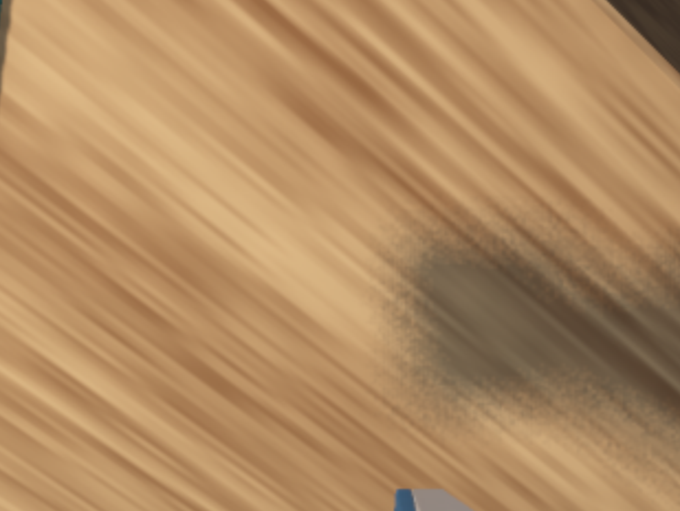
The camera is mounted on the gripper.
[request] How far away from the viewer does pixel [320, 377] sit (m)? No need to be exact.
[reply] I'd estimate 0.26 metres.
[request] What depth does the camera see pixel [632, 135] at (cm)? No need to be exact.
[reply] Pixel [632, 135] sits about 23 centimetres away.
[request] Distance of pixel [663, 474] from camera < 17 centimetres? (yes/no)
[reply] no
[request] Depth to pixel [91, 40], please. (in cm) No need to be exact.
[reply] The camera is 22 centimetres from pixel [91, 40].
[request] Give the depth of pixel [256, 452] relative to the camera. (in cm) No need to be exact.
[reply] That's 27 centimetres.
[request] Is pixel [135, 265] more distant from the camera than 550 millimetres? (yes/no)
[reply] no
